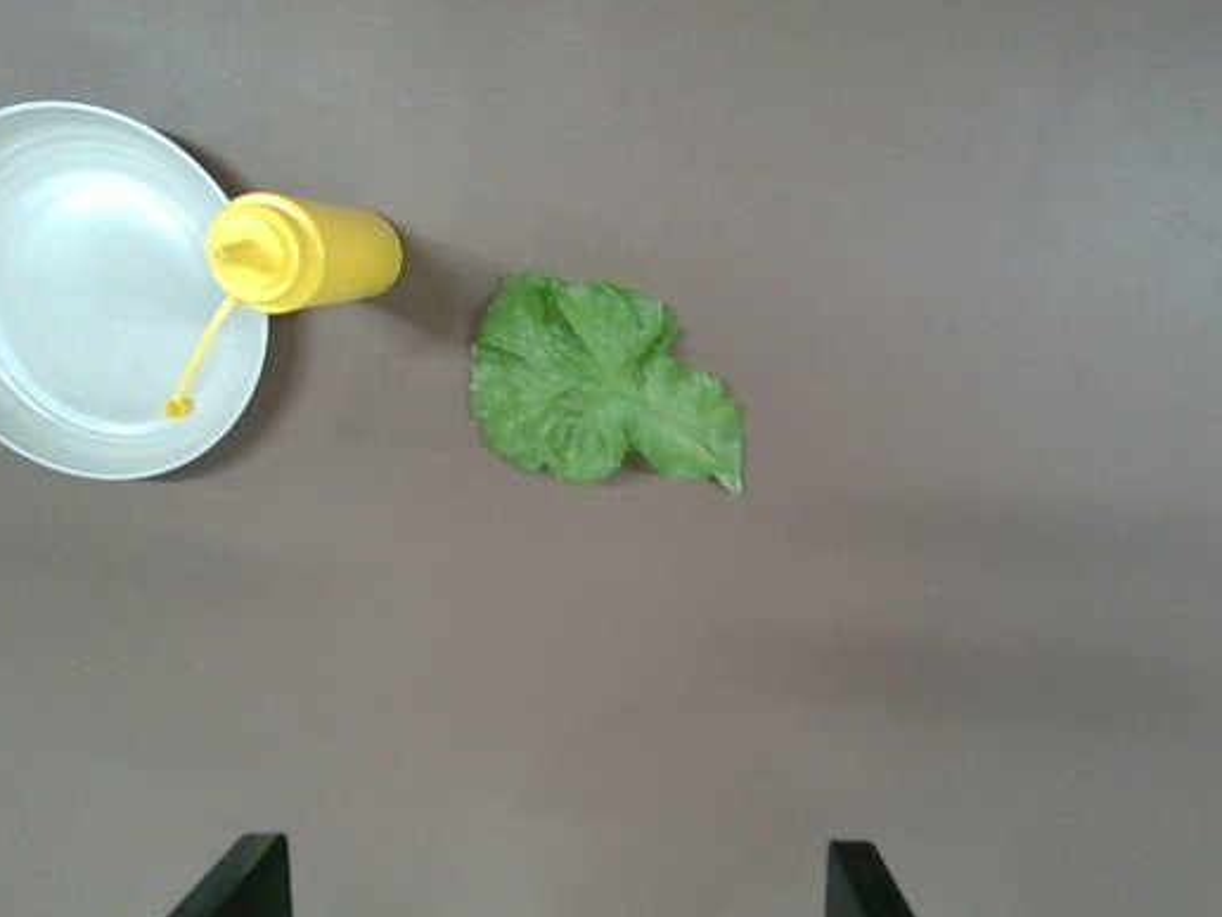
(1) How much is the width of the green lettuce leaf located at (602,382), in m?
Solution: Somewhere near 0.144 meters.
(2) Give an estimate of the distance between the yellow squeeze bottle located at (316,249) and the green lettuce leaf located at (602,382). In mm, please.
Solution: 180 millimeters
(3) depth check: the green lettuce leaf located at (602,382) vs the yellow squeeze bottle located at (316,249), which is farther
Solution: The green lettuce leaf is more distant.
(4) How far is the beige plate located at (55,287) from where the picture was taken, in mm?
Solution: Roughly 510 millimeters.
